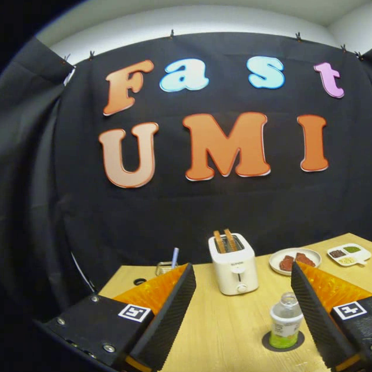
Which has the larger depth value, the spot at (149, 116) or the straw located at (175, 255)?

The spot at (149, 116)

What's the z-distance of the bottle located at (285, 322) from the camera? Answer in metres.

0.201 m

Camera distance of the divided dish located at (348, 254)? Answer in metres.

0.477 m

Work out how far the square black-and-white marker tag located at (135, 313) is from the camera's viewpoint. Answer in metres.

0.073 m

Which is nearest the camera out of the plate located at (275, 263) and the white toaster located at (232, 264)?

The white toaster

